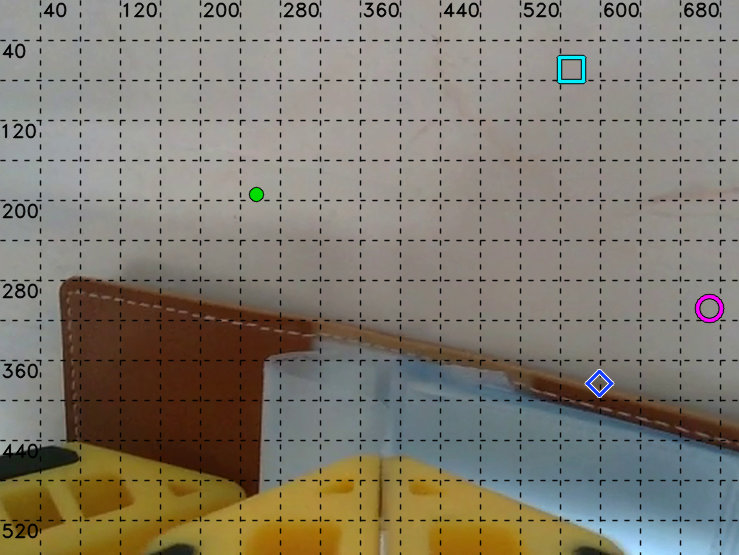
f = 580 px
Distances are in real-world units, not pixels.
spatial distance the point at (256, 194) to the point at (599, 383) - 7.5 cm
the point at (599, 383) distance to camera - 10.3 cm
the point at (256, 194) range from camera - 11.7 cm
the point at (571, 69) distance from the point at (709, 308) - 4.6 cm
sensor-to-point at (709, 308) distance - 9.4 cm
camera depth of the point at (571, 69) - 9.3 cm
